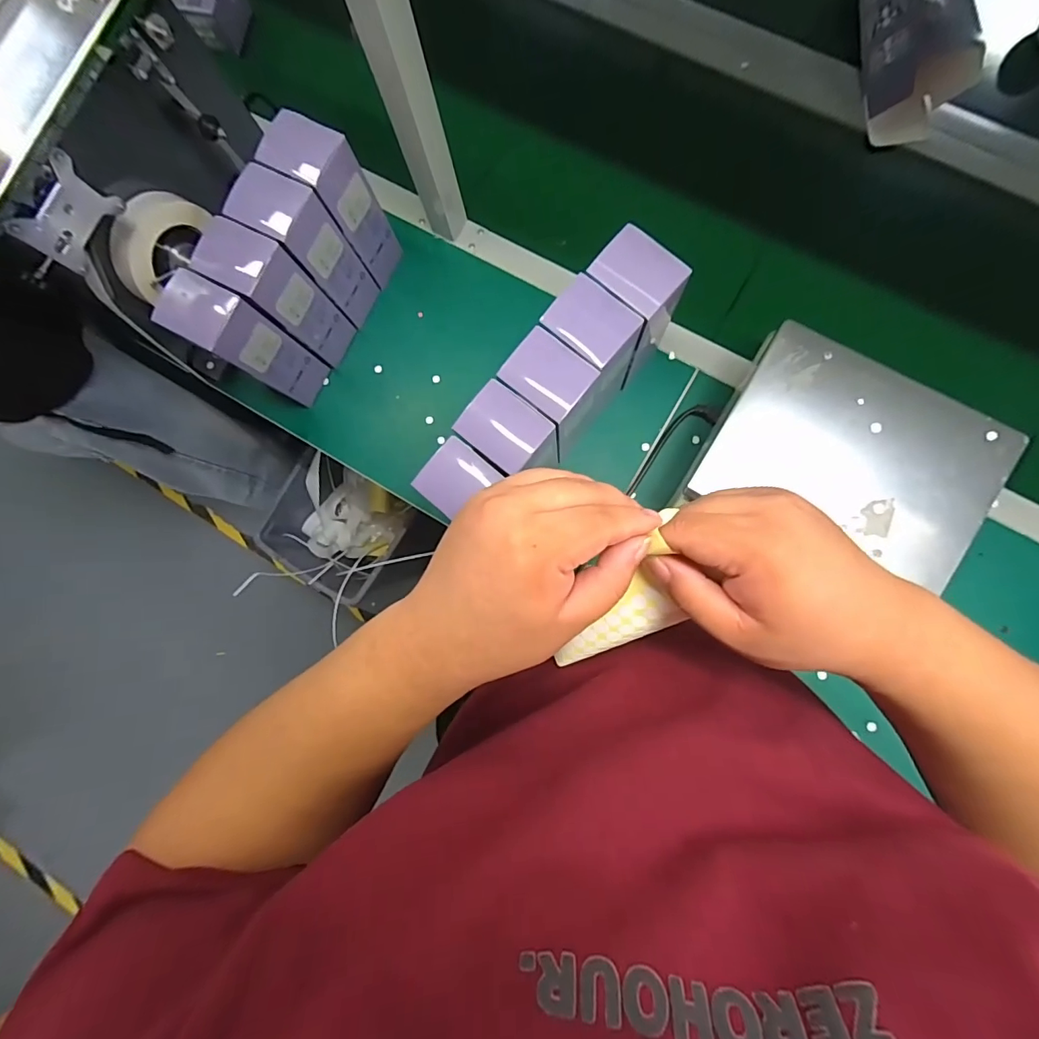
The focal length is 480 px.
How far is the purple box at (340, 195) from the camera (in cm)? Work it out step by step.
Edge pixels: (269, 123), (400, 257)
Actual span ≈ 23.7 cm
Span in the image = √((400 - 269)² + (257 - 123)²) = 187 px
Distance = focal length × actual span / span in the image = 480 × 23.7 / 187 = 60.8 cm
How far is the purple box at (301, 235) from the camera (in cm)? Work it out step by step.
Edge pixels: (238, 177), (378, 296)
Actual span ≈ 23.0 cm
Span in the image = √((378 - 238)² + (296 - 177)²) = 184 px
Distance = focal length × actual span / span in the image = 480 × 23.0 / 184 = 60.0 cm
